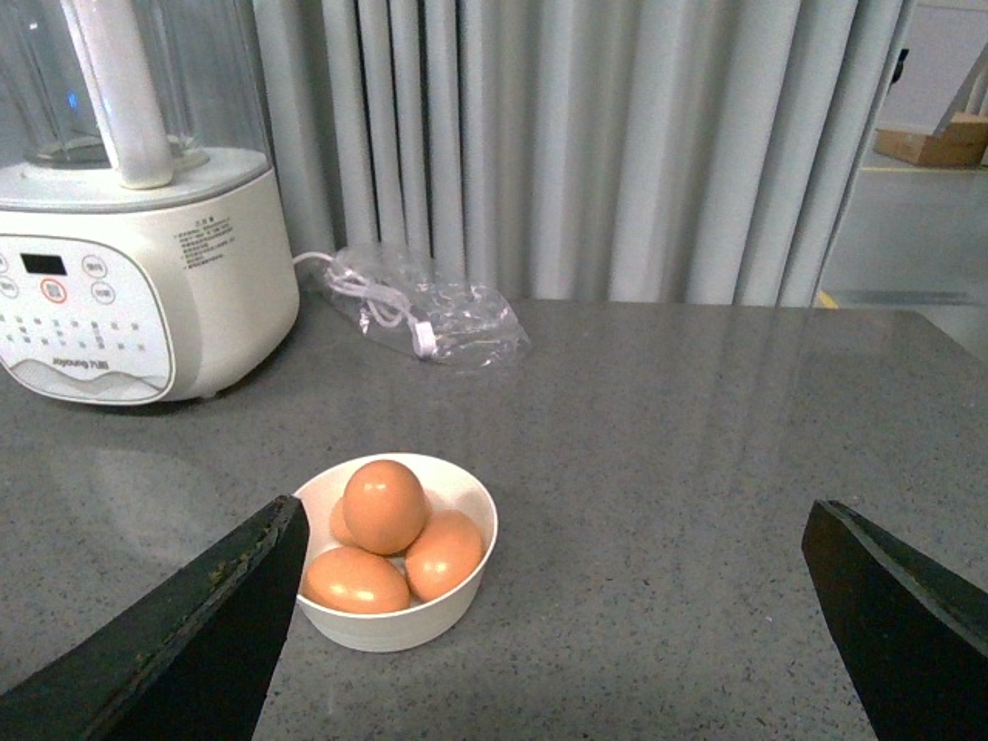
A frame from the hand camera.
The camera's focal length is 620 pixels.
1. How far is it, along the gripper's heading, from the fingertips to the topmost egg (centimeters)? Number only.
17.0
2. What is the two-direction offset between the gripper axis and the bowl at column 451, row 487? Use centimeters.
left by 3.5 / down by 17.2
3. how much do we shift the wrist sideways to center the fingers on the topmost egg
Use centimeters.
left by 6.6
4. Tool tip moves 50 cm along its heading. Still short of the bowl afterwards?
nope
